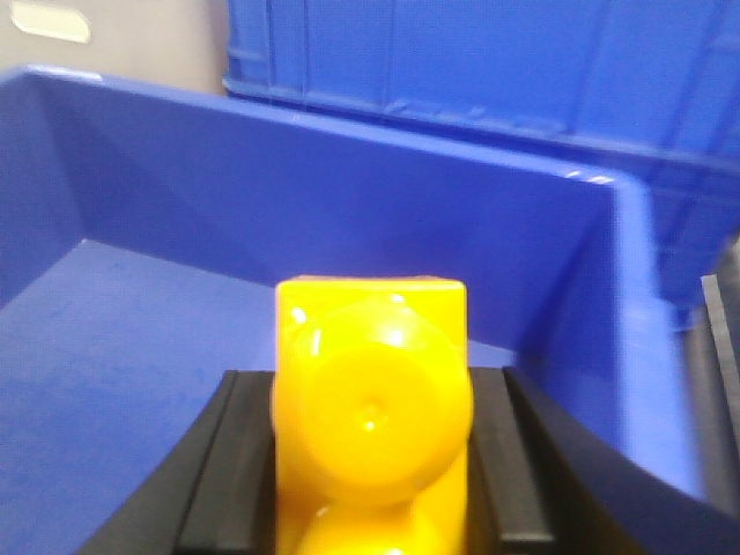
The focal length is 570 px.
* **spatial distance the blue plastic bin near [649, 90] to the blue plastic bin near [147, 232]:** 425 millimeters.
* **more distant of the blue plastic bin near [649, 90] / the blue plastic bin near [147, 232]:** The blue plastic bin near [147, 232].
